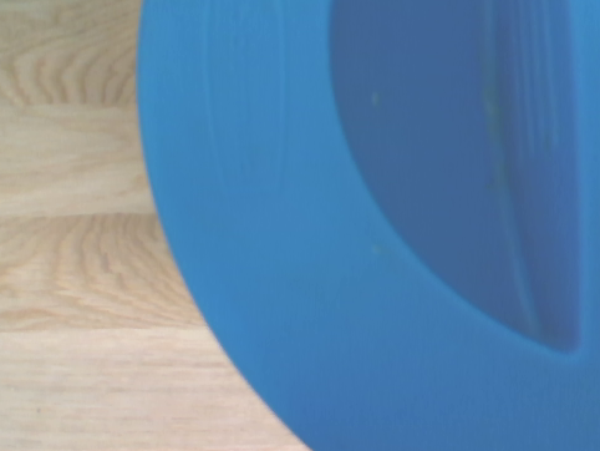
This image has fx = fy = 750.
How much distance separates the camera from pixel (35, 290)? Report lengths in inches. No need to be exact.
13
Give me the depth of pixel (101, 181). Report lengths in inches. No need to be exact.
13
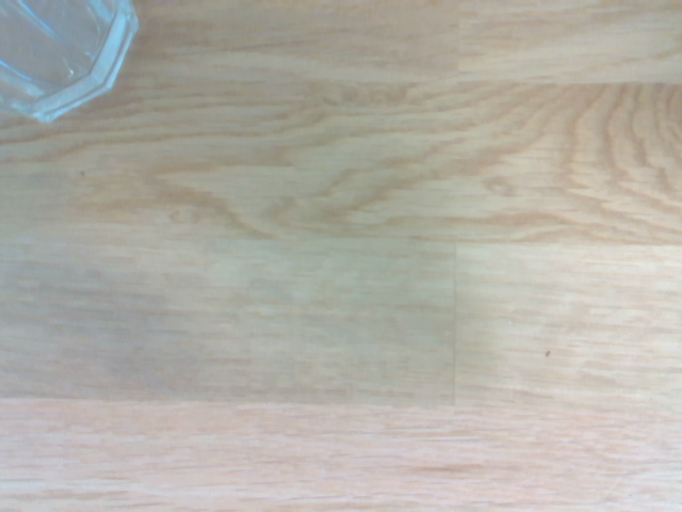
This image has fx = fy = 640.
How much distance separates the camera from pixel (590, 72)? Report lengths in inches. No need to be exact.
8
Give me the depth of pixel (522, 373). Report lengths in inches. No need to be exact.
8
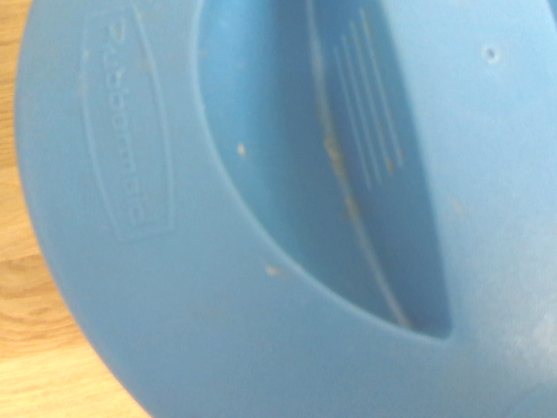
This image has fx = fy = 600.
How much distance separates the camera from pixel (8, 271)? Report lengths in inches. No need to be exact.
13
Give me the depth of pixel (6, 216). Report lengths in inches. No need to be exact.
13
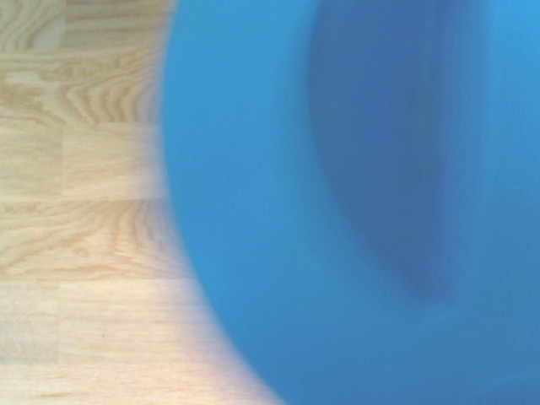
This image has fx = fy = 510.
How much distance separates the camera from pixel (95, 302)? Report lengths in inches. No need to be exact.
13
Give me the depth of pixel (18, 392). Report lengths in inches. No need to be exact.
13
